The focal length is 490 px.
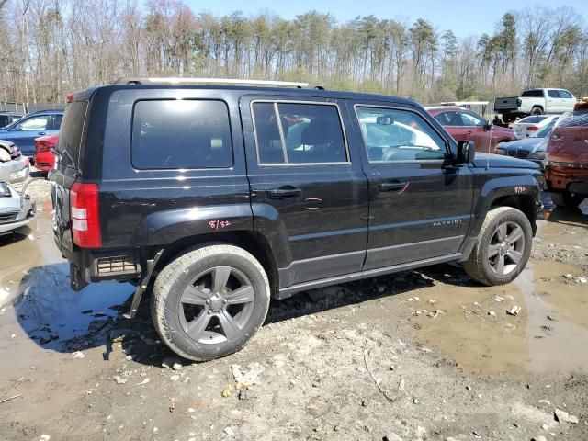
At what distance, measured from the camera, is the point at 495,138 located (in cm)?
1466

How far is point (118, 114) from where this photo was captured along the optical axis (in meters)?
3.16

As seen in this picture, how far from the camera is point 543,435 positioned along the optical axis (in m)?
2.76

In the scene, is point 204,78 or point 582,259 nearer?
point 204,78

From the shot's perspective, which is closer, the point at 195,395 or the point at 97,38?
the point at 195,395

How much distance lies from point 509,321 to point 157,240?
10.2 ft

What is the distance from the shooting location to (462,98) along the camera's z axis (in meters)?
54.1

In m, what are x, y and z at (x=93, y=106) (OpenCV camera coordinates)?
(-1.31, -0.74, 3.16)

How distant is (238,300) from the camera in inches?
141

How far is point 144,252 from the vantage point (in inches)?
130

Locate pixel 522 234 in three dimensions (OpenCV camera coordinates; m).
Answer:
(2.40, 0.15, 5.12)

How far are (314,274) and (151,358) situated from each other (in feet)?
4.58

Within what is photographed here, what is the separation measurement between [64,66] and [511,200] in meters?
43.7

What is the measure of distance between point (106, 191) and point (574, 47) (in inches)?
2542

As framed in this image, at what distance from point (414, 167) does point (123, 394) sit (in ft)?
9.49

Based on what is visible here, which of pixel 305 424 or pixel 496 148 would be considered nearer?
pixel 305 424

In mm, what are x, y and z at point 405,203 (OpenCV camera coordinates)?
(958, -146, 4172)

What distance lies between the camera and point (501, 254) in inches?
198

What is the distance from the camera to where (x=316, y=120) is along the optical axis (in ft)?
12.8

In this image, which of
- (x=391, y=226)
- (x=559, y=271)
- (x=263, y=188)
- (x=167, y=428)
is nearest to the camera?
(x=167, y=428)

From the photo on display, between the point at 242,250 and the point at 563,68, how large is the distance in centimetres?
5914

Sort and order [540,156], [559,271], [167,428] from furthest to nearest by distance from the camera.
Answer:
[540,156] > [559,271] > [167,428]

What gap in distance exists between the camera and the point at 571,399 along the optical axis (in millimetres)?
3109
